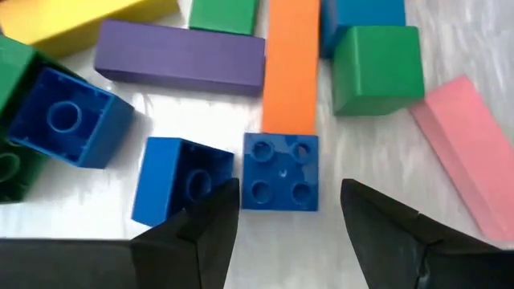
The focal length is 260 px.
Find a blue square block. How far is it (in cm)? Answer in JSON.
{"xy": [281, 155], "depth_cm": 11.0}
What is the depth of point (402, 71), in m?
0.10
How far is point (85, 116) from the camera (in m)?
0.10
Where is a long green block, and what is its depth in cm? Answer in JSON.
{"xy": [377, 67], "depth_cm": 10.5}
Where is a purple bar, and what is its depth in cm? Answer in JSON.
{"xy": [173, 57], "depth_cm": 11.8}
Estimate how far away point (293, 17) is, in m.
0.12
